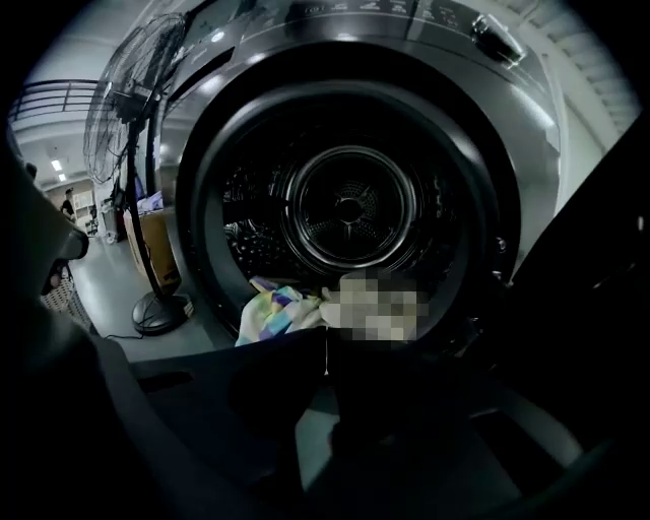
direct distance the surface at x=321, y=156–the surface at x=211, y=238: 48 centimetres
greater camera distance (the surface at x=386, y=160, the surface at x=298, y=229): the surface at x=298, y=229
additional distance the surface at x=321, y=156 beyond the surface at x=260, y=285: 19 centimetres
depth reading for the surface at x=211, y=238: 22 centimetres
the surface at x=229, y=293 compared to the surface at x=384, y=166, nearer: the surface at x=229, y=293
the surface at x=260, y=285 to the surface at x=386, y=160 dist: 56 centimetres
